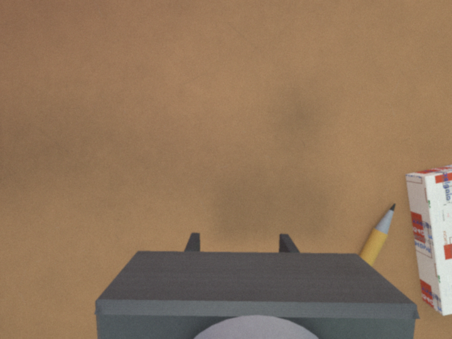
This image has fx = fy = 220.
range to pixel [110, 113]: 9.1 inches
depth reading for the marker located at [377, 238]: 9.2 inches
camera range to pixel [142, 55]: 8.9 inches
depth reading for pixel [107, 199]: 9.4 inches
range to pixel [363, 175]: 9.5 inches
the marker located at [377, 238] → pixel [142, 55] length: 12.4 inches
